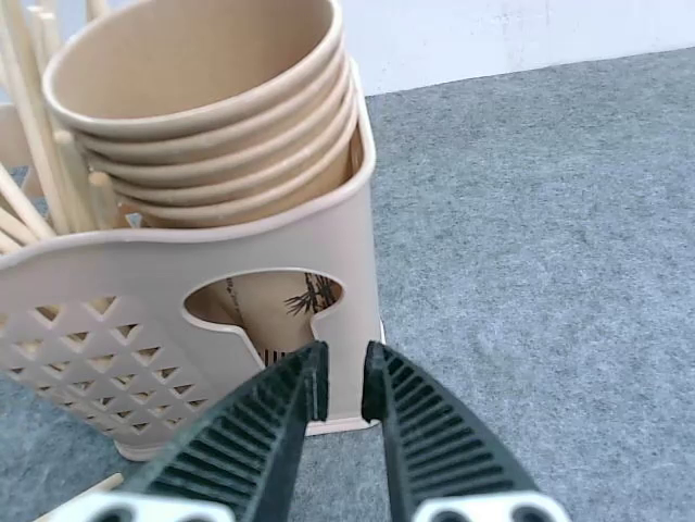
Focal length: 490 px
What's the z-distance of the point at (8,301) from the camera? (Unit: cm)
approximately 14.1 cm
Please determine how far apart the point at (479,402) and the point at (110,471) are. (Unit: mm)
approximately 186 mm
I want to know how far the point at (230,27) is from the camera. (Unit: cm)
approximately 15.3 cm
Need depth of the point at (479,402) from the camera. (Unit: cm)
approximately 24.8 cm
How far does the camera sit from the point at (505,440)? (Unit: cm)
approximately 23.3 cm
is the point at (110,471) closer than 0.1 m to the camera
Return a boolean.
false
